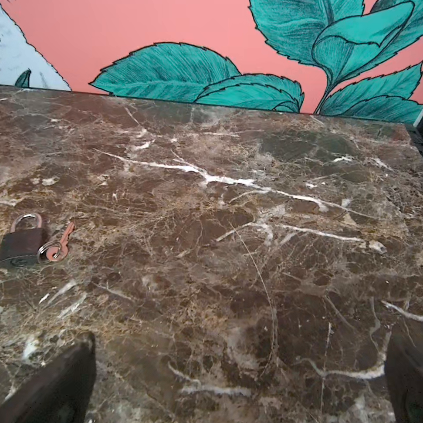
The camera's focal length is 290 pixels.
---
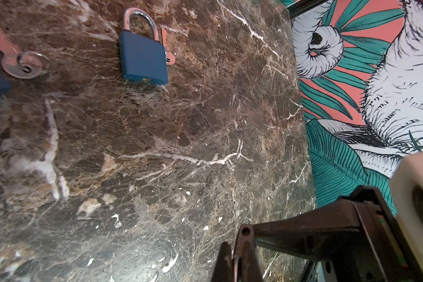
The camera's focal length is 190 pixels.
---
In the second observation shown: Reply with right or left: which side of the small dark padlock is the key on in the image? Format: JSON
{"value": "left"}
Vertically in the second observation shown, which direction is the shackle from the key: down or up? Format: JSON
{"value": "up"}
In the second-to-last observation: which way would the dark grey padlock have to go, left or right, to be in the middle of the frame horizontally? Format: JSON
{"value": "right"}
